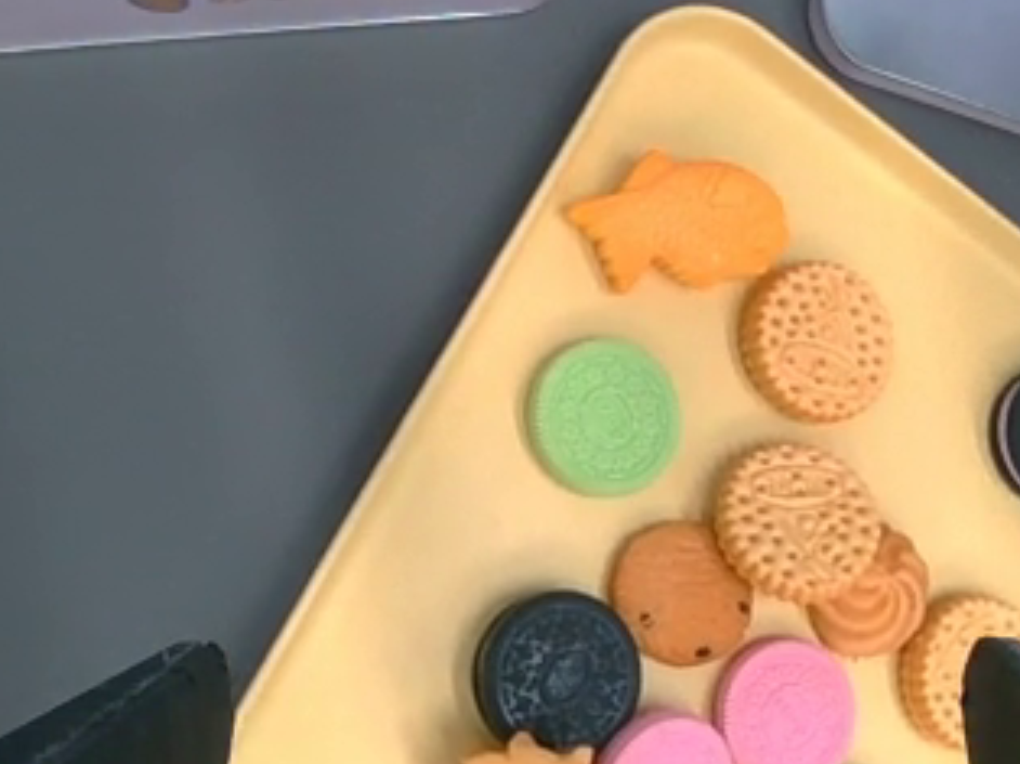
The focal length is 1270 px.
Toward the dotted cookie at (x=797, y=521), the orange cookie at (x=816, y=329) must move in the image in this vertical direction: down.
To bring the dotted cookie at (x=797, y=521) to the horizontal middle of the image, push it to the left.
